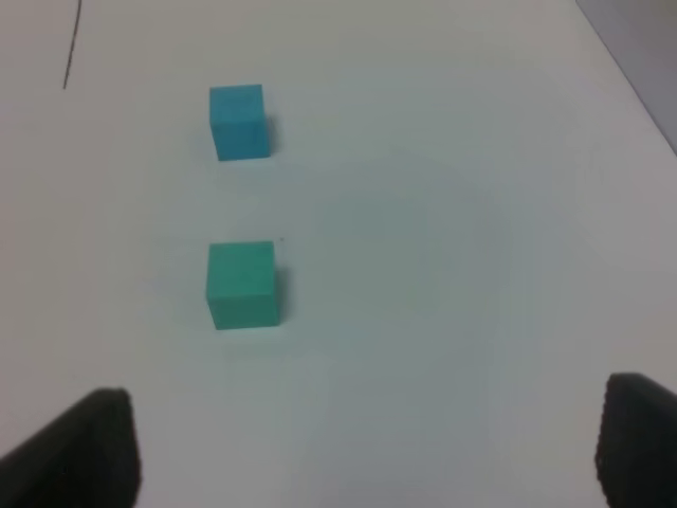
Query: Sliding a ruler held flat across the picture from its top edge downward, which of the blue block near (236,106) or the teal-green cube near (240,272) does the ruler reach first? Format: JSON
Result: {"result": "the blue block"}
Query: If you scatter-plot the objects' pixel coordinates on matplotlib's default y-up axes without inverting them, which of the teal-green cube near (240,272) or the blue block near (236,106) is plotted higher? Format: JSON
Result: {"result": "the teal-green cube"}
